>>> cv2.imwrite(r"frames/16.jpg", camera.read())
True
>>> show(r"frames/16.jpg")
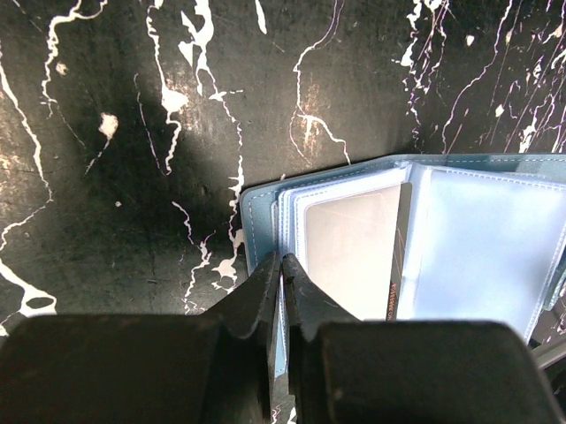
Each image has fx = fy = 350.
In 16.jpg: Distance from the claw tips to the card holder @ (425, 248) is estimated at 0.08 m.
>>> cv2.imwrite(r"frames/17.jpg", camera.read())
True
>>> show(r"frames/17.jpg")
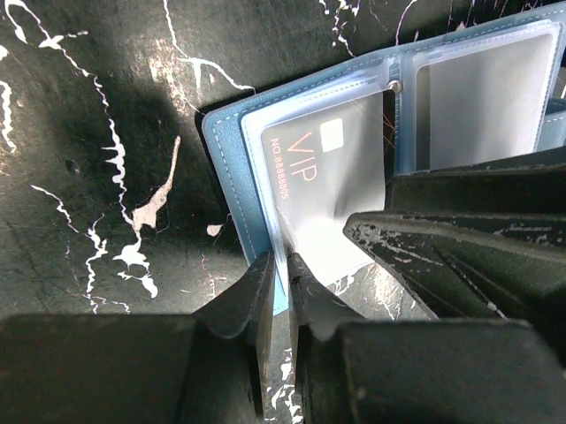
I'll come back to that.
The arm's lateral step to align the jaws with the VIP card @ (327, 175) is 0.02 m to the right.
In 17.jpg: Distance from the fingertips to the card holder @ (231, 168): 0.05 m.
